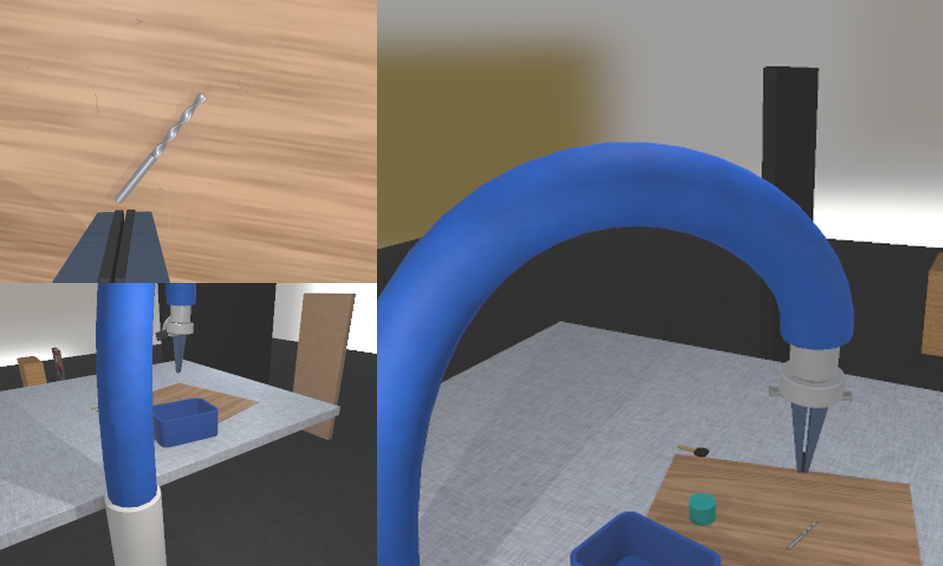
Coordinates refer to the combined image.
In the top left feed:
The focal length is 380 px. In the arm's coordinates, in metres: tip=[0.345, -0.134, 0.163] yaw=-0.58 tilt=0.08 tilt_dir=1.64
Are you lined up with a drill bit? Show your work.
Drill bit: pixel (157, 151)
Going straight down, the gripper lands at: (151, 133)
Gap right in the picture ≈ 0.004 m
Gap up in the picture ≈ -0.007 m
Picture right, in the arm's axes = (cos(yaw), sin(yaw)) = (cos(-0.58), sin(-0.58)) = (0.836, -0.548)
Picture up, in the arm's axes = (-sin(yaw), cos(yaw)) = (0.548, 0.836)
Move = gap right × picture right + gap up × picture up = 0.004 × (0.836, -0.548) + (-0.007) × (0.548, 0.836) = (0.000, -0.008) m
New position = tip + move = (0.345, -0.134) + (0.000, -0.008) = (0.345, -0.142) m
Length of the move = √(0.000² + (-0.008)²) = 0.008 m
Lined up (within 0.02 m)? 0.008 < 0.02, so yes
